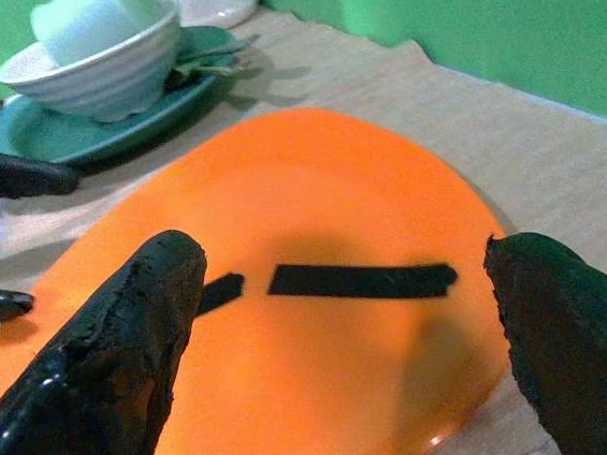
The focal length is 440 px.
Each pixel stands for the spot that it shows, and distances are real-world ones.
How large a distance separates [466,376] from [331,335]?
0.051 metres

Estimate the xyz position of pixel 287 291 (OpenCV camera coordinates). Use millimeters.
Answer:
(-7, 28, 192)

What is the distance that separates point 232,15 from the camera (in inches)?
20.00

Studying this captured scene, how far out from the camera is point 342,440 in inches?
5.45

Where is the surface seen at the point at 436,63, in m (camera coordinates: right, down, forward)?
(0.096, -0.118, 0.306)

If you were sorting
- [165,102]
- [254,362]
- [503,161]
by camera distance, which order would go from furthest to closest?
[165,102], [503,161], [254,362]

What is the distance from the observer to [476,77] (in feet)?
0.911

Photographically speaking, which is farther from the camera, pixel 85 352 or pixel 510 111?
pixel 510 111

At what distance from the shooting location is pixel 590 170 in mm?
198

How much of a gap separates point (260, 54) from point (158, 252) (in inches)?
14.74

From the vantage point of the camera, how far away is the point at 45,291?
0.790 ft

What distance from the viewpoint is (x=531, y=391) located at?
0.083 meters

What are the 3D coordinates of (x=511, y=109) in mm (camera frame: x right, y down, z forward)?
(121, -68, 247)

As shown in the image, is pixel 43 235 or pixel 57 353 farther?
pixel 43 235

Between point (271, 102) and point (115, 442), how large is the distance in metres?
0.303

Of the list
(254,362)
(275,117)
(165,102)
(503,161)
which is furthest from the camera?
(165,102)

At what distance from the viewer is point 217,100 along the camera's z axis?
36.6cm

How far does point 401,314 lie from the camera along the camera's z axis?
0.167 metres

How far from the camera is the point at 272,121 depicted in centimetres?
29.0

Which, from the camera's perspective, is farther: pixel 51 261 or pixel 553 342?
pixel 51 261

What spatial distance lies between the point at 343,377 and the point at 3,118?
40.5 centimetres

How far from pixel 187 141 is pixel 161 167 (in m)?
0.031

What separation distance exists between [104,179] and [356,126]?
0.189 metres
